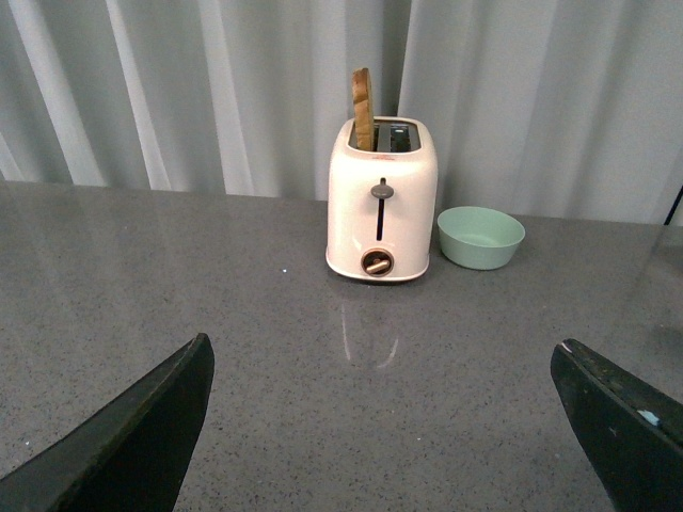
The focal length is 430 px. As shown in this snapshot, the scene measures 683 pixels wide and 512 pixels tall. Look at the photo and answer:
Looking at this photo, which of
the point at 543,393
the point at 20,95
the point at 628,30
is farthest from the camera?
the point at 20,95

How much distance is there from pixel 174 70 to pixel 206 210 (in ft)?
0.76

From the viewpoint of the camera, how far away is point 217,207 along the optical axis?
0.75 m

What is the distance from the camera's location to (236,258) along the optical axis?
602mm

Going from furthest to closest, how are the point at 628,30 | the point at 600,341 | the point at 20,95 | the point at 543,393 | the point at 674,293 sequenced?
the point at 20,95, the point at 628,30, the point at 674,293, the point at 600,341, the point at 543,393

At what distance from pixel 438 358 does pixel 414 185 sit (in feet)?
0.62

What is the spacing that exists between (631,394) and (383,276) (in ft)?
1.46

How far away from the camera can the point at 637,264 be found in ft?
2.00

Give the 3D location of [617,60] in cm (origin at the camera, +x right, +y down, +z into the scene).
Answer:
(39.9, -29.2, 60.9)

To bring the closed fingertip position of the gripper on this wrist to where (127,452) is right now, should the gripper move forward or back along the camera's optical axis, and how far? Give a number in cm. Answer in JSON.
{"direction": "back", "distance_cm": 3.4}

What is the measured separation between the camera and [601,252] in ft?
2.09

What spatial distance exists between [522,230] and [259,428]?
0.43 meters

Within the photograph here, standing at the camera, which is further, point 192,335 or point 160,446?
point 192,335

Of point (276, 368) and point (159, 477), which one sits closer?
point (159, 477)

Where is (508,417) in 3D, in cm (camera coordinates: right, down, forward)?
(14.9, 13.9, 37.8)

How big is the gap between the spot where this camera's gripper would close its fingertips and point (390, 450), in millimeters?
284

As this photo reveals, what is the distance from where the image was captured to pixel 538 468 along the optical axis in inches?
13.27

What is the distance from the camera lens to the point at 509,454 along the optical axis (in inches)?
13.69

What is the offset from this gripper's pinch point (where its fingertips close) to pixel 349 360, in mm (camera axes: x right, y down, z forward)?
(0, 79, 335)

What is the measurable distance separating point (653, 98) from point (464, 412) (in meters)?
0.57

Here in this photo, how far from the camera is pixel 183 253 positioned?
616 mm

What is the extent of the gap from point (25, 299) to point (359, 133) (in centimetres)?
45.7

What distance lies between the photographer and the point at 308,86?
68.1cm

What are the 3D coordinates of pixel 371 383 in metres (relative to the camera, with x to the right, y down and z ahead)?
(0.030, 0.117, 0.411)

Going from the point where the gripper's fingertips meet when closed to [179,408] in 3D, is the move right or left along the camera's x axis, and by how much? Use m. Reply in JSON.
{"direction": "left", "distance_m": 0.041}

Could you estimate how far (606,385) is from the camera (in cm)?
8.1
